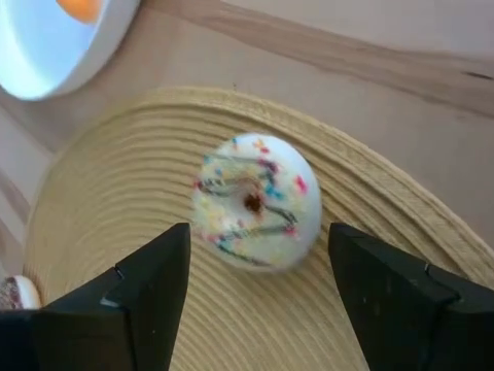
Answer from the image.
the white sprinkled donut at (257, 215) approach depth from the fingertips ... 0.3 inches
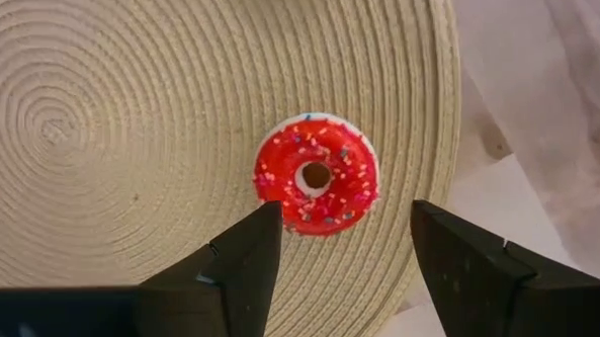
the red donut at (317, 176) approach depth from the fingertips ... 0.9 inches
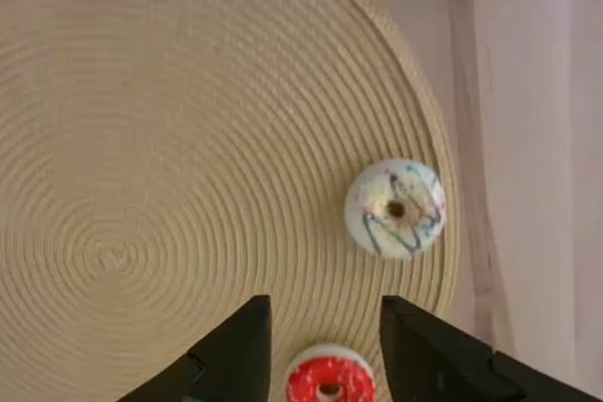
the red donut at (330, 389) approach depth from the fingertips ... 4.2 inches
